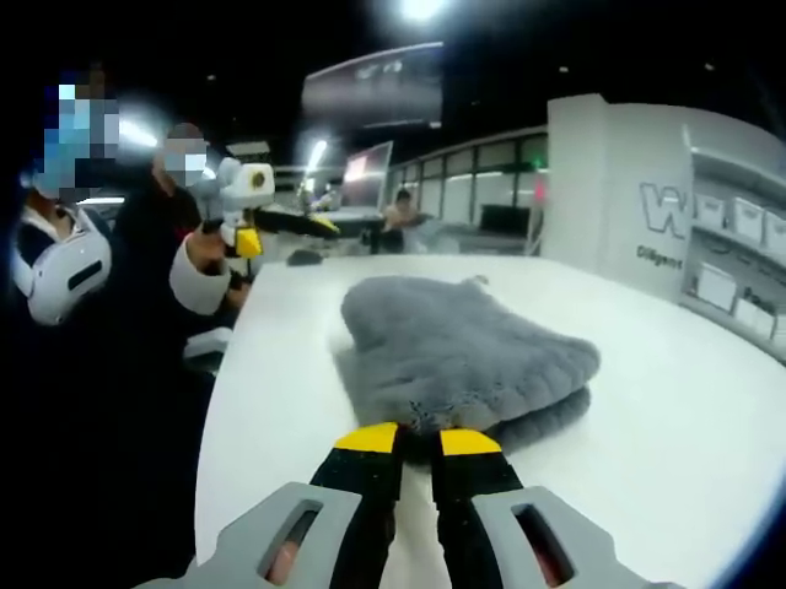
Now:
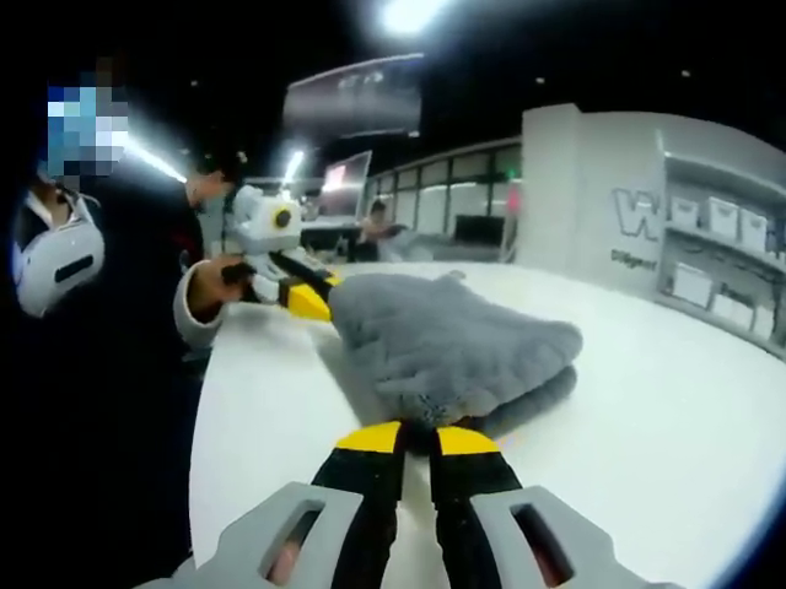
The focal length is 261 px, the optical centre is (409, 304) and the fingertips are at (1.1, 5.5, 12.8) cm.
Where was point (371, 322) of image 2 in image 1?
[379, 327]
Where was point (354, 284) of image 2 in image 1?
[369, 287]
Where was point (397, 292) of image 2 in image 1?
[411, 297]
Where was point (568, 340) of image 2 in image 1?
[583, 359]
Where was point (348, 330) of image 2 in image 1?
[358, 333]
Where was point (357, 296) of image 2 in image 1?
[370, 300]
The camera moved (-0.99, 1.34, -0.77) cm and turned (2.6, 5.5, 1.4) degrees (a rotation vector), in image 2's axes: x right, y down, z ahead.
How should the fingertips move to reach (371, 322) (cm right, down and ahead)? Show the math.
In image 1: (379, 327)
Lens distortion: small
Corrected for the turn = (379, 327) rotated by (-2.6, -5.5, -1.4) degrees = (354, 341)
Shift in y = 341 − 322 = 19 px
Pixels from centre = 341 − 304 = 37 px
Depth = (focal length × move down − pixels from centre × move ahead) ÷ shift = (261 × 1.34 − 37 × (-0.77)) ÷ 19 = (349.74 − (-28.49)) ÷ 19 = 378.23 ÷ 19 = 19.9 cm
Right of the camera = (x − centre x) × depth ÷ focal length = (371 − 409) × 19.9 ÷ 261 = -2.9 cm
Down from the camera = (y − centre y) × depth ÷ focal length = (322 − 304) × 19.9 ÷ 261 = 1.4 cm
From the fingertips = (right, down, depth) − fingertips = (-2.9, 1.4, 19.9) − (1.1, 5.5, 12.8) = (-4.0, -4.1, 7.1) cm
Would closing now pinch that exact spot? no
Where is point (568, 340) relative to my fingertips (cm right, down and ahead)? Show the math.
In image 1: (583, 359)
Lens distortion: too large to triangulate
Depth ≈ 17.5 cm
Right of the camera ≈ 12.3 cm
Down from the camera ≈ 2.8 cm
From the fingertips = (right, down, depth) − fingertips = (12.3, 2.8, 17.5) − (1.1, 5.5, 12.8) = (11.2, -2.7, 4.7) cm
Would closing now pinch that exact spot? no
